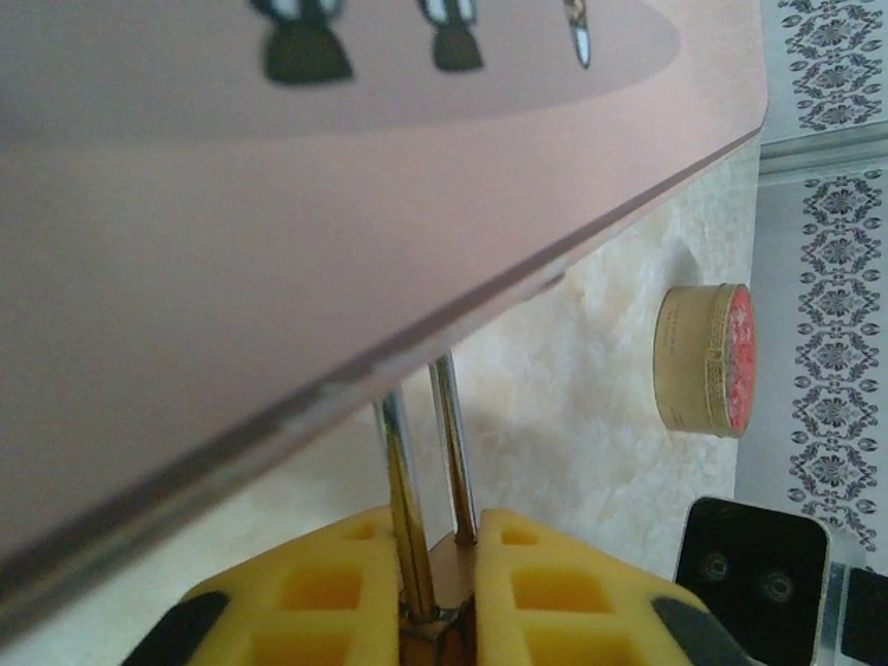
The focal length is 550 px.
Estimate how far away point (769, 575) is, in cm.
15.5
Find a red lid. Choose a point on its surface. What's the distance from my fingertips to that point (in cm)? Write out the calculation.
Where the fingertips would meet: at (439, 536), depth ≈ 9.4 cm
Red lid: at (741, 336), depth ≈ 34.4 cm
Forward = object depth - fingertip depth = 34.4 - 9.4 = 25.0 cm
Right of the fingertips ≈ 19.4 cm
Down from the fingertips ≈ -3.5 cm
Total distance = √(forward² + right² + down²) = √(25.0² + 19.4² + (-3.5)²) = 31.8 cm
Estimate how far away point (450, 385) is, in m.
0.09
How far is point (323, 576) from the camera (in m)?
0.07
